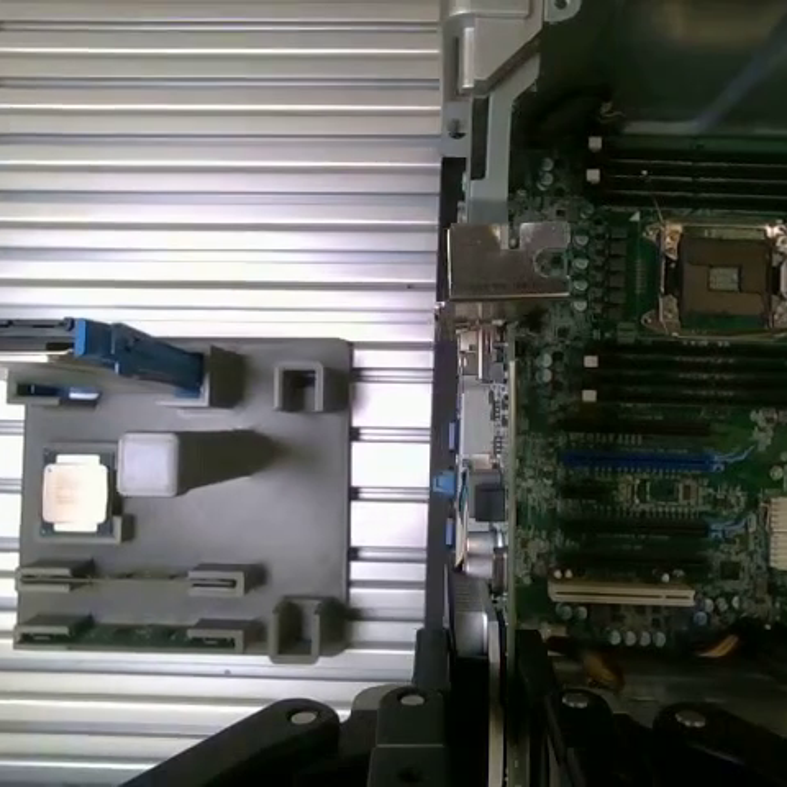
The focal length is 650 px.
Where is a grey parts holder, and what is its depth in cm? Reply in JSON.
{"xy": [235, 545], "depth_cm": 42.2}
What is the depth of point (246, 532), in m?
0.42
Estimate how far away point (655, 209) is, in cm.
40.6
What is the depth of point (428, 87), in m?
0.44
